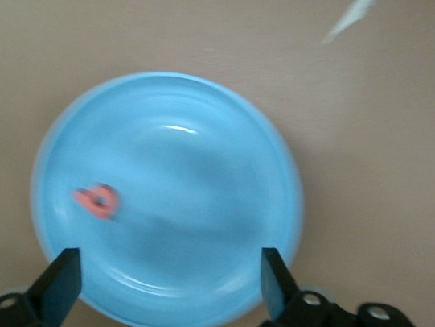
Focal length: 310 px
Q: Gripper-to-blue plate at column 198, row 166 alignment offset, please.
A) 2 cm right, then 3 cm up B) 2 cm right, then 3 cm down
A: A) 2 cm right, then 3 cm up
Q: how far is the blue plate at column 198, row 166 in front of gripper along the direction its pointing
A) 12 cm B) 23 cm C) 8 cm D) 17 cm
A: C) 8 cm
